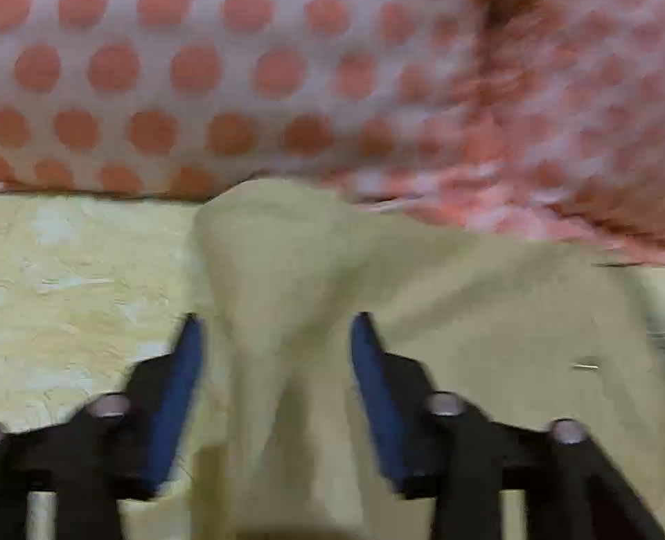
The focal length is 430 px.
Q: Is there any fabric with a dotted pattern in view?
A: Yes, at the top
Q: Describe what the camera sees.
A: A piece of plain khaki cloth lies on a pale yellow patterned surface, with white fabric covered in orange-pink dots behind it. Two dark gripper fingers with blue inner pads reach in from the bottom of the view. The picture is somewhat blurry.
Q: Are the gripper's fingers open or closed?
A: Open
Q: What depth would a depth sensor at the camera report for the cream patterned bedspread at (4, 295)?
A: 0.163 m
